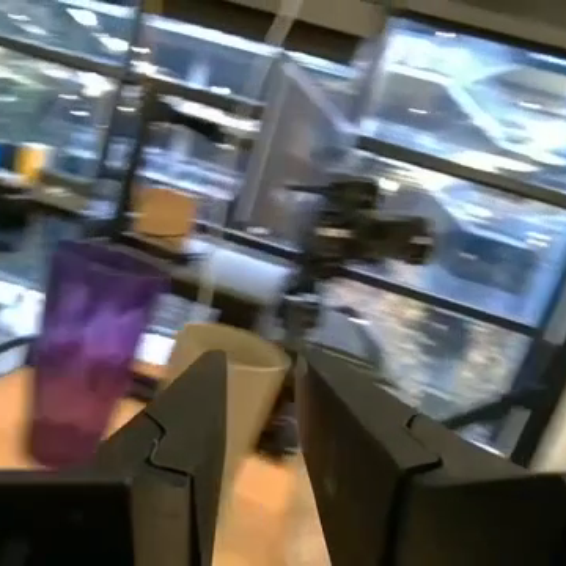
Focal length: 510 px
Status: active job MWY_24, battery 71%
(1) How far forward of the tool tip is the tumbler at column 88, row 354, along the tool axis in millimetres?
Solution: 213 mm
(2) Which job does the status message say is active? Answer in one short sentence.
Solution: The active job is MWY_24.
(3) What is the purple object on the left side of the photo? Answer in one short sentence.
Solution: It is a purple cup.
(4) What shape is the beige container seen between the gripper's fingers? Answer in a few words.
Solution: A tapered cylinder, wider at the top
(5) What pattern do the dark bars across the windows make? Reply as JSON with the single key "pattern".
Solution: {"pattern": "grid"}
